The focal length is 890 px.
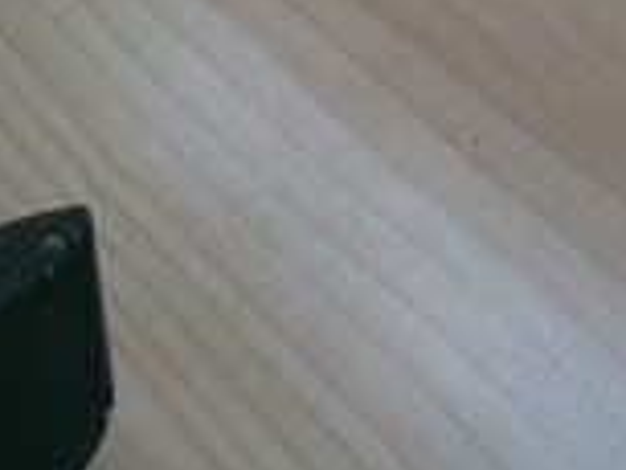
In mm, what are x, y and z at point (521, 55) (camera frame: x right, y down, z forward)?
(40, -35, 165)

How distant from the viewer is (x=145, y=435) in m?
0.15

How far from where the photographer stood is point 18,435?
0.08 meters

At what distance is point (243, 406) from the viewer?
147 millimetres

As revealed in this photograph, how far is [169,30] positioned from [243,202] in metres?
0.04

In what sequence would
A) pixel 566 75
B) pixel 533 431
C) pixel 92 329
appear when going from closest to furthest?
pixel 92 329 < pixel 533 431 < pixel 566 75

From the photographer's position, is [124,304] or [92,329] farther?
[124,304]

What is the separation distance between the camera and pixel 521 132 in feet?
0.52

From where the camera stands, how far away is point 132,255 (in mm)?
160

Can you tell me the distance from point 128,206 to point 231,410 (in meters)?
0.04

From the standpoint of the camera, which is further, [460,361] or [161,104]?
[161,104]

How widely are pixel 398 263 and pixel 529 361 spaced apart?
28mm

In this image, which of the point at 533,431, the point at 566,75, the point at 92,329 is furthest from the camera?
the point at 566,75

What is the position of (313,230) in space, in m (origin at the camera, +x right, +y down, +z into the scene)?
(0.001, -0.001, 0.157)

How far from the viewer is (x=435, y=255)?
0.497 feet

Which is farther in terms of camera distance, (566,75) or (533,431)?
(566,75)

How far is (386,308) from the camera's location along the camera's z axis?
5.87 inches

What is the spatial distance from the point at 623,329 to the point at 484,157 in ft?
0.13

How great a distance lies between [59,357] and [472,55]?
110 millimetres

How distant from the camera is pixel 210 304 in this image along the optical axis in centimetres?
15.4

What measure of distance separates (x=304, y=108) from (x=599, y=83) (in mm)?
55

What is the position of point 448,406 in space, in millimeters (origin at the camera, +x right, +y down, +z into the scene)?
(22, 27, 141)

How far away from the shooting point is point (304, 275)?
154mm
